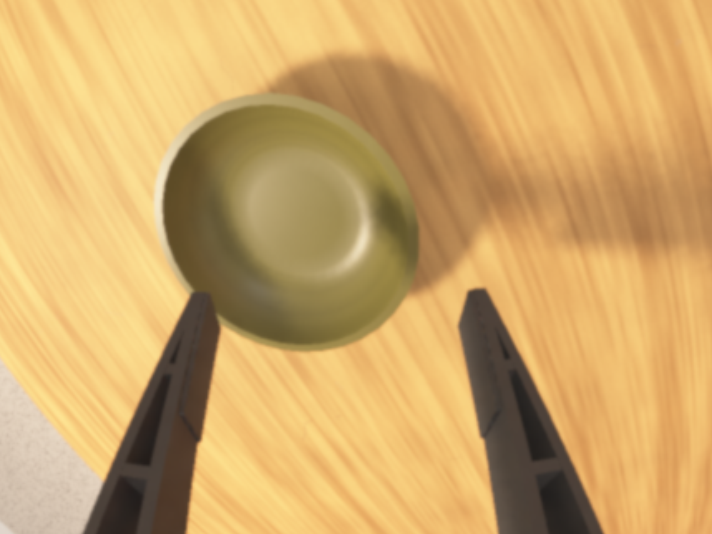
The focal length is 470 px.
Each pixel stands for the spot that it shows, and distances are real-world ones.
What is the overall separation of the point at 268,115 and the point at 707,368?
190 mm

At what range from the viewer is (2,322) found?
0.227 metres

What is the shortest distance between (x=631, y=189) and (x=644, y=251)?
0.023m

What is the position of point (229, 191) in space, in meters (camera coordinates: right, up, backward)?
(-0.041, 0.024, -0.148)

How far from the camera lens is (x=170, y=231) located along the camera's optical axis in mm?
142

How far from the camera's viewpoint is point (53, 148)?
0.160m

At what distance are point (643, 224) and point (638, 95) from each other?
0.041 meters

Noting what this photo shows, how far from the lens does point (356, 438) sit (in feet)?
0.653

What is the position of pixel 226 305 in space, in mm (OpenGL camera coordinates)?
(-44, -14, -154)

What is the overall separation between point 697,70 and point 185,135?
15.4 cm

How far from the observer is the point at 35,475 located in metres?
1.829

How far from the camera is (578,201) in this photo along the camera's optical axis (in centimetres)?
13.2

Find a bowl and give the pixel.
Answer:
(287, 221)

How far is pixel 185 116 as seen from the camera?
14.3 centimetres

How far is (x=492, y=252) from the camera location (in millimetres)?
145
